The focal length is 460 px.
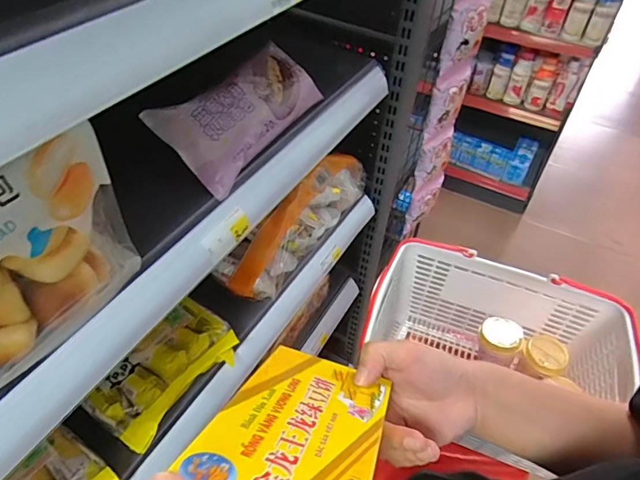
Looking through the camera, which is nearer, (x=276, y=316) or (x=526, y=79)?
(x=276, y=316)

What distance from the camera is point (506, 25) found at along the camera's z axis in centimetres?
153.9

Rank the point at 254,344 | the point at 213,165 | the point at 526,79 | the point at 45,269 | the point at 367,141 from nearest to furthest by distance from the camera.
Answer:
the point at 45,269
the point at 213,165
the point at 254,344
the point at 367,141
the point at 526,79

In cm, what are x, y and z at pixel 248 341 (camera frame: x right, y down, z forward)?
(-9.9, 14.0, 63.1)

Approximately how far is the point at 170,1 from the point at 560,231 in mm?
2007

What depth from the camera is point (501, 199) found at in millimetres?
1987

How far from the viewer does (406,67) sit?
696 millimetres

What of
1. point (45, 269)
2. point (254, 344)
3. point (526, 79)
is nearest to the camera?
point (45, 269)

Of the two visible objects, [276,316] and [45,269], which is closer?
[45,269]

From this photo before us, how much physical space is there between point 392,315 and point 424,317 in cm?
6.9

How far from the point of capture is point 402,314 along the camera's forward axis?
3.346 ft

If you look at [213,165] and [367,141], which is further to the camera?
[367,141]

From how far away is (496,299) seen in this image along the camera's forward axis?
917mm

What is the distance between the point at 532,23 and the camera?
1492mm

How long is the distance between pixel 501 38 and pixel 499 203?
2.331ft

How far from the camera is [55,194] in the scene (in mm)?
278

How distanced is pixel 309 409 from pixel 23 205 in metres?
0.202

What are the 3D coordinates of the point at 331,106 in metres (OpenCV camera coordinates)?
(0.015, -0.172, 0.589)

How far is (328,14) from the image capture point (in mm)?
724

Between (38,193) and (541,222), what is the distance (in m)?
2.067

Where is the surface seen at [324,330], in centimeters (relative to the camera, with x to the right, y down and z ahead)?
(1.0, 19.0, 95.5)

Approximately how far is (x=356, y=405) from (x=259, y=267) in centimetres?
37.5

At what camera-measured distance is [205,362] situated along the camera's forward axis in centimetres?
56.5
